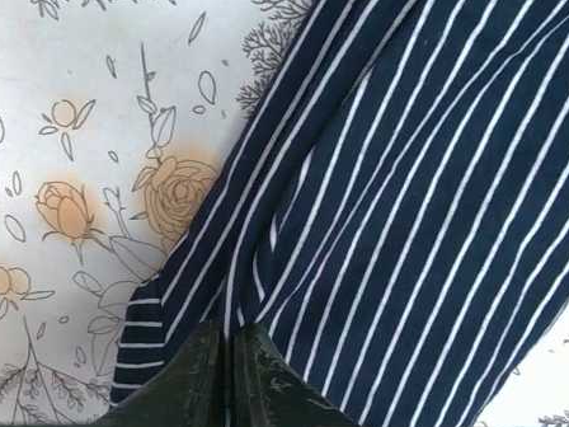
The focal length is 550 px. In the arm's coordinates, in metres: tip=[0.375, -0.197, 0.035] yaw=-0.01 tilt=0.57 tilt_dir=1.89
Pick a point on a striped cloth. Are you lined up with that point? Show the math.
Striped cloth: pixel (499, 90)
Where the gripper would land: (242, 320)
Offset right in the image ≈ 0.062 m
Offset up in the image ≈ 0.064 m
Image right, in the arm's axes = (cos(yaw), sin(yaw)) = (cos(-0.01), sin(-0.01)) = (1.000, -0.010)
Image up, in the arm's axes = (-sin(yaw), cos(yaw)) = (0.010, 1.000)
Move = offset right · image right + offset up · image up = 0.062 · (1.000, -0.010) + 0.064 · (0.010, 1.000) = (0.063, 0.063) m
Target = tip + move = (0.375, -0.197) + (0.063, 0.063) = (0.438, -0.134) m
Distance to move = √(0.063² + 0.063²) = 0.089 m
Lined up (within 0.02 m)? 0.089 ≥ 0.02, so no
